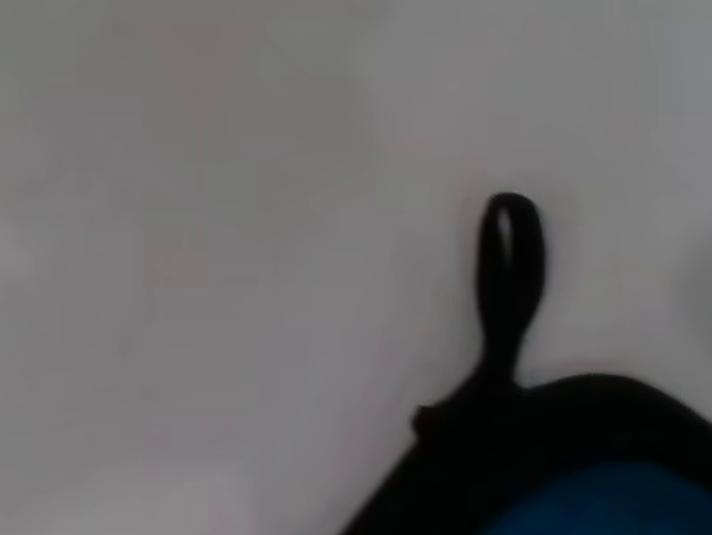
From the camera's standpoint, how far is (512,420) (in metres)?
0.247

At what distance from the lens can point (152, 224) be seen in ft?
0.857

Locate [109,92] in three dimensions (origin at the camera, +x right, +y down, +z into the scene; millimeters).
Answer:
(-61, -44, 272)

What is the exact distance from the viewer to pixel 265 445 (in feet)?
0.819

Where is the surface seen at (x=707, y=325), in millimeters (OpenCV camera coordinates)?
(82, 13, 253)

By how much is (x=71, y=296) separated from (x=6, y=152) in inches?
1.58

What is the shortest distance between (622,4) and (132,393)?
0.154 meters

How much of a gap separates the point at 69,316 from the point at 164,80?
63 mm

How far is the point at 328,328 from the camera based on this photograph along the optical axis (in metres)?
0.254

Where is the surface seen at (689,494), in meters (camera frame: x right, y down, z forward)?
(0.073, 0.049, 0.240)

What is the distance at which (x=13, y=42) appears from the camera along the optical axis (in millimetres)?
277

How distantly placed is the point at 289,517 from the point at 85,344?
62mm

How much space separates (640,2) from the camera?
274 millimetres

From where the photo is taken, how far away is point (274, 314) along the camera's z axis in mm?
255

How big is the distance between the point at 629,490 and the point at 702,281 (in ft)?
0.173

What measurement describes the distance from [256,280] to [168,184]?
0.106ft

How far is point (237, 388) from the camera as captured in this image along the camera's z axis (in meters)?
0.252

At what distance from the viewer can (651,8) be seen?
0.273 m
